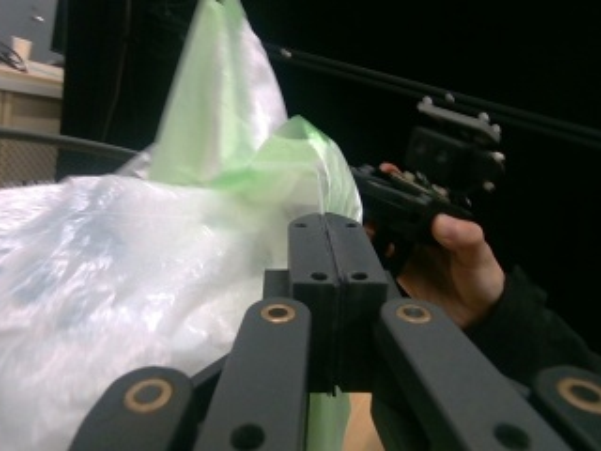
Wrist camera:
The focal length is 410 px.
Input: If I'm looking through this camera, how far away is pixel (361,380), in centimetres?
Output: roughly 8.6cm
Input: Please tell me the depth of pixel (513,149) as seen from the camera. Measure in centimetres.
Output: roughly 104.8cm
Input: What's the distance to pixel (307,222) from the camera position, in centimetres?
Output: roughly 12.3cm
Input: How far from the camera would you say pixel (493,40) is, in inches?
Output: roughly 40.7in
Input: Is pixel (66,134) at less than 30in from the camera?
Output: no
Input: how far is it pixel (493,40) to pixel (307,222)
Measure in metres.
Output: roughly 1.127m
